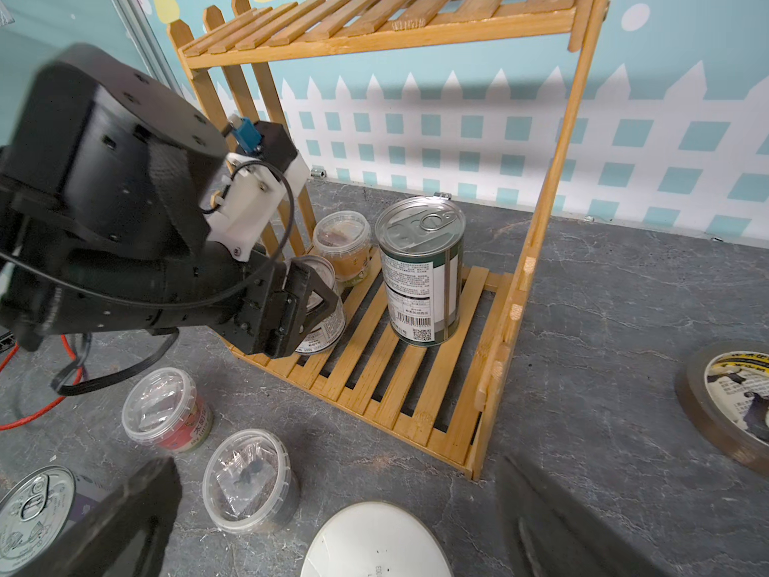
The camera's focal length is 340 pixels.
Planning a pinch grasp on the tall silver tin @ (420, 271): how wide is it?
A. 6.9 cm
B. 14.2 cm
A
What's the span of the tall silver tin @ (420, 271) along its longest direction?
A. 6.5 cm
B. 9.6 cm
C. 14.1 cm
C
How far does the camera sit from the tall silver tin @ (420, 271)?
A. 28.7 cm
B. 45.0 cm
A
